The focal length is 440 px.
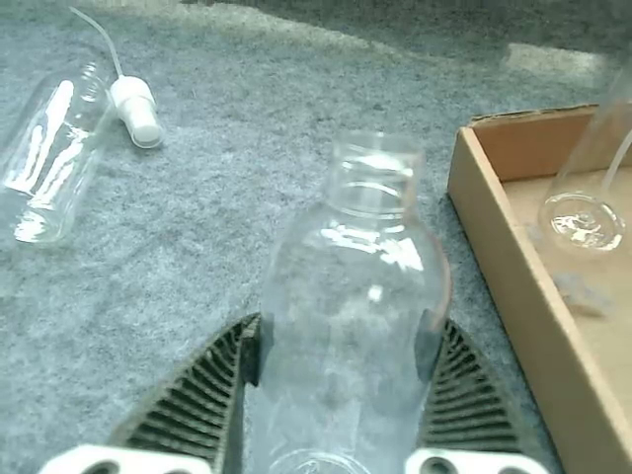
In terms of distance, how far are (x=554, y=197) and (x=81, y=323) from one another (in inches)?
9.05

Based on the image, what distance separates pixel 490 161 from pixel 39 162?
24.4 cm

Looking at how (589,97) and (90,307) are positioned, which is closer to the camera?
(90,307)

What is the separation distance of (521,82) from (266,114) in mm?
162

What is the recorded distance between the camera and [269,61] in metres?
0.304

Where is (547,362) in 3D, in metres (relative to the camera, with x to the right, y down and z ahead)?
(0.075, 0.043, 0.153)

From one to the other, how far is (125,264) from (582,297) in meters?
0.206

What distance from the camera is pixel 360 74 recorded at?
292mm

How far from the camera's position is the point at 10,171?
249 millimetres

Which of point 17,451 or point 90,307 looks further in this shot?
point 90,307

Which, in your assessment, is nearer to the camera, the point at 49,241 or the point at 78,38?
the point at 49,241

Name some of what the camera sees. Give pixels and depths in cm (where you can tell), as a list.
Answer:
- open-necked clear bottle (355, 286)
- cardboard box (494, 248): 18.2 cm

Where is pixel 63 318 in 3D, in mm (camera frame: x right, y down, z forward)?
(-116, 35, 196)

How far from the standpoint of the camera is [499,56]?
299 millimetres

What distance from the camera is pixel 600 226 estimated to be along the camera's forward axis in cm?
21.3

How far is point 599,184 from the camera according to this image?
229 millimetres

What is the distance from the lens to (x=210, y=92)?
0.939 ft

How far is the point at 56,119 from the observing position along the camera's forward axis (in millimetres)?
272
